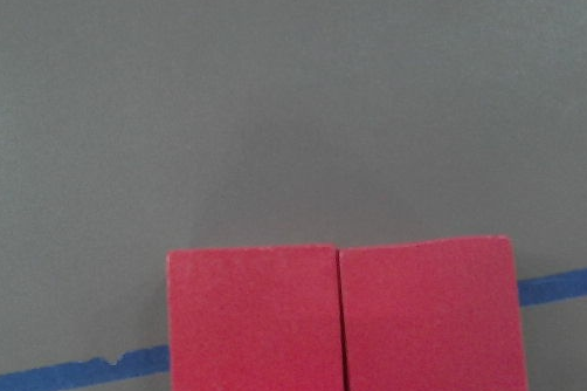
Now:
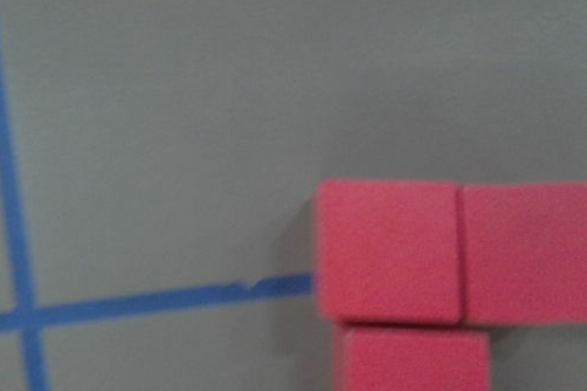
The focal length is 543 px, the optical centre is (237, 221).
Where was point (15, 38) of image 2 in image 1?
out of view
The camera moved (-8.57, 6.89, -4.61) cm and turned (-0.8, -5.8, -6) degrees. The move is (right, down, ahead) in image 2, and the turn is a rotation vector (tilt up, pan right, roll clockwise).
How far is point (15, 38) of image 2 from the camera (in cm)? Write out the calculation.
Same point in image 1: out of view, so can't triangulate
Estimated depth ≈ 26.5 cm
